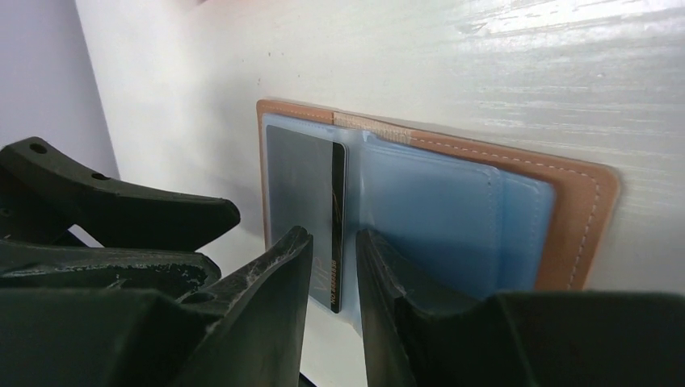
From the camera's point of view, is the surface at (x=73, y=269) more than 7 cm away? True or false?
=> true
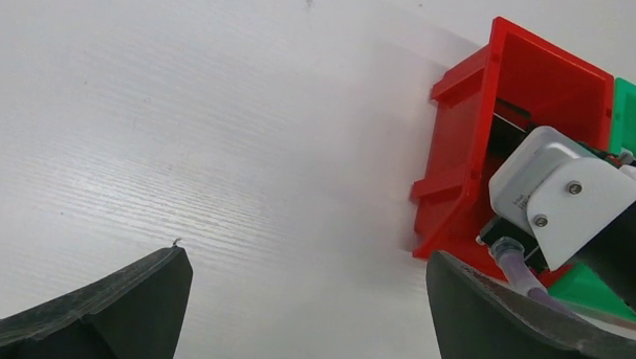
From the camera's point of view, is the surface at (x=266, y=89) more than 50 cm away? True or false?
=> false
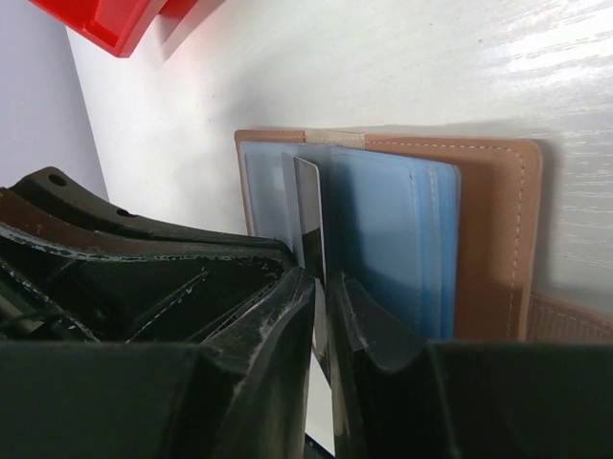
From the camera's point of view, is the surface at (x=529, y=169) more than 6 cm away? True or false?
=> true
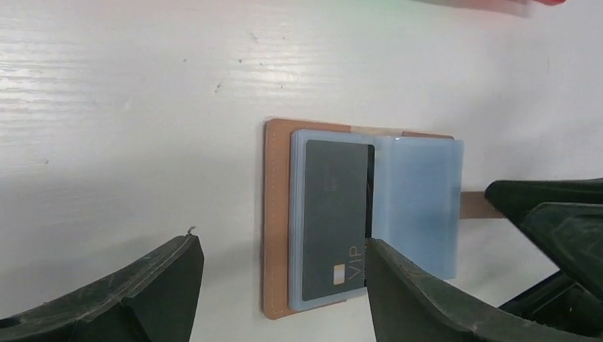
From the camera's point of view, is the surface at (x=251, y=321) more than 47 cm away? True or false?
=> false
